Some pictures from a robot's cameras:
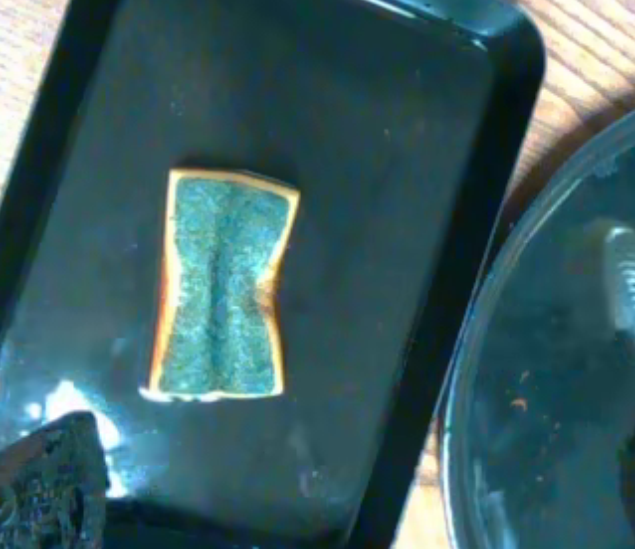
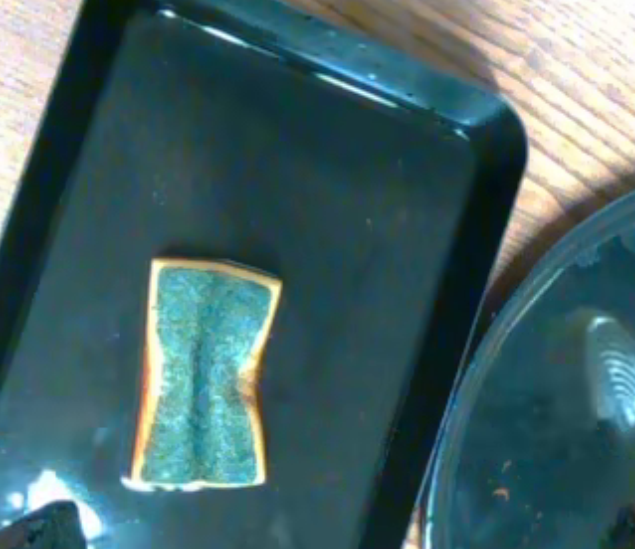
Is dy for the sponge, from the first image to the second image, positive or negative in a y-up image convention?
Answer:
negative
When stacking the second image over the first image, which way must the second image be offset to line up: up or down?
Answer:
up
